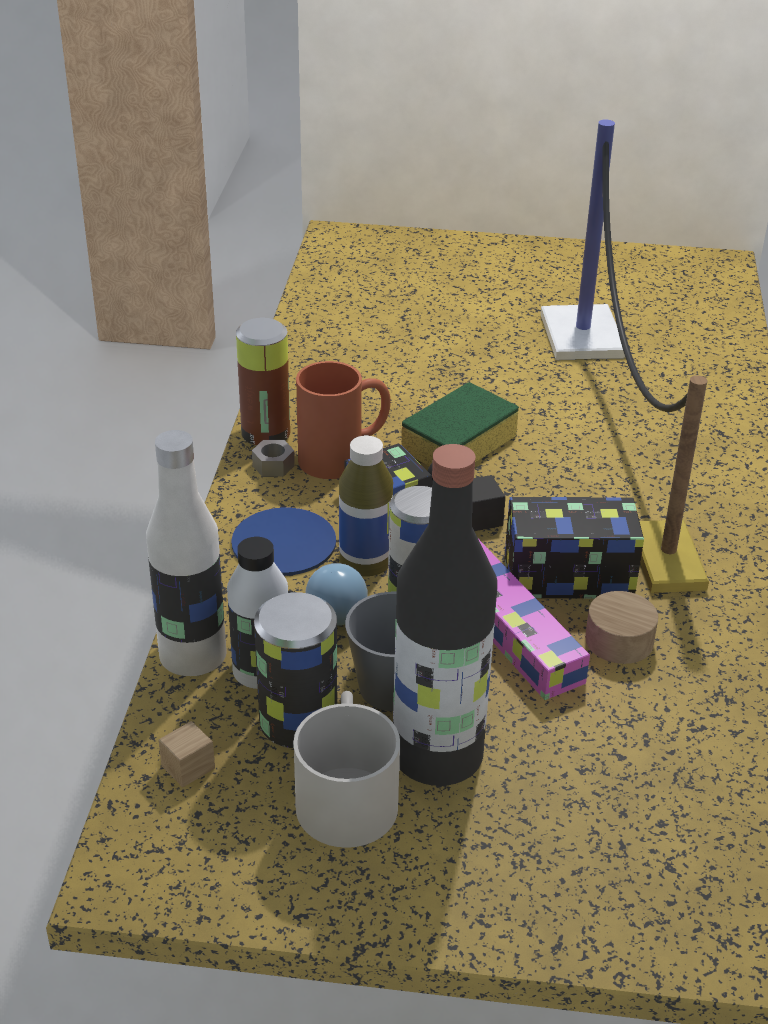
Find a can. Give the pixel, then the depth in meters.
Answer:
[263, 380], 1.478 meters

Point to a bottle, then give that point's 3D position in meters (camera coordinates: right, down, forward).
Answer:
[444, 633], at (0.045, 0.090, 1.058)

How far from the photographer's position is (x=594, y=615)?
1.277m

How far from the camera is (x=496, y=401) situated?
60.72 inches

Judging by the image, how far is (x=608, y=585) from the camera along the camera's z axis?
133.6cm

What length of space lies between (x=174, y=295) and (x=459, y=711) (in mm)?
2210

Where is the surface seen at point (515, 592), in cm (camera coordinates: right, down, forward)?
(11.9, 7.3, 129.6)

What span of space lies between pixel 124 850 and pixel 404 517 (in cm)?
35.9

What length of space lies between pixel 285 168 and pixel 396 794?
3.159 m

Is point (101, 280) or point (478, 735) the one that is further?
point (101, 280)

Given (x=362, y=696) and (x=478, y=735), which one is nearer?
(x=478, y=735)

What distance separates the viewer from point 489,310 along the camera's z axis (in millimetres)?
1779

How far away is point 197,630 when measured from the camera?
4.018 ft

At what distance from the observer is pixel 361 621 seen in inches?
48.40

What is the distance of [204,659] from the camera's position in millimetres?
1248

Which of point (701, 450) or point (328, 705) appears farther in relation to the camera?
point (701, 450)

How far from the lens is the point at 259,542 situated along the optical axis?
1.186 meters

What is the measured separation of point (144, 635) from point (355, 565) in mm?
1195

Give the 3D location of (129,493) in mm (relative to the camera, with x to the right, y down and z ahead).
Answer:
(-500, -36, 2804)
